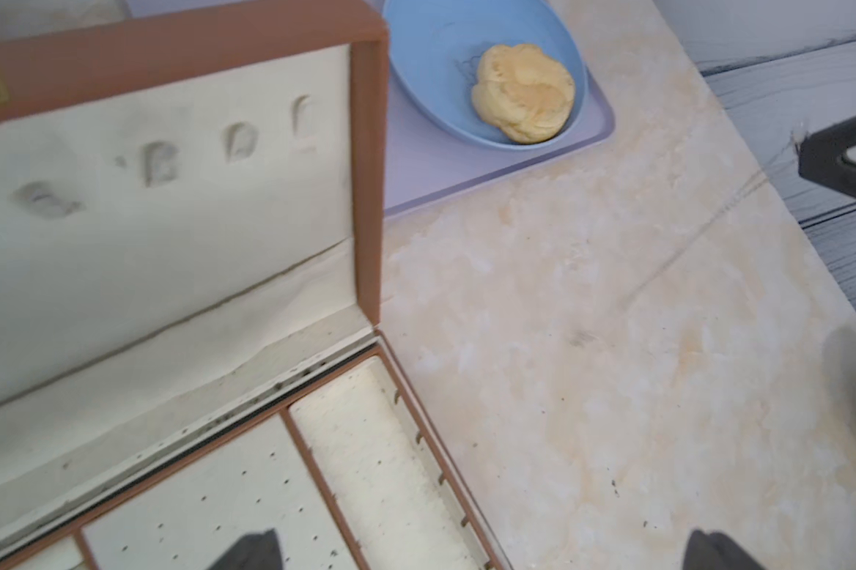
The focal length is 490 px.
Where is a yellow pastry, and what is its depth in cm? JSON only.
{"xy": [522, 93], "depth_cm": 42.2}
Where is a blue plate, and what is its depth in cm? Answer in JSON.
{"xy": [459, 8], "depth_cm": 48.5}
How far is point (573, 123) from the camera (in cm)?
45.6
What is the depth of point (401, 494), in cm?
26.3
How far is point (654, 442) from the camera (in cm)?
39.6
